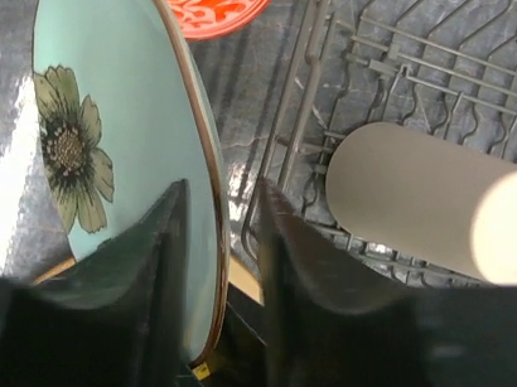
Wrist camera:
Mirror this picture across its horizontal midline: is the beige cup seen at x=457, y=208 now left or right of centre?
right
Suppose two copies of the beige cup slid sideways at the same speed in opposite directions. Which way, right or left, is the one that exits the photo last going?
left
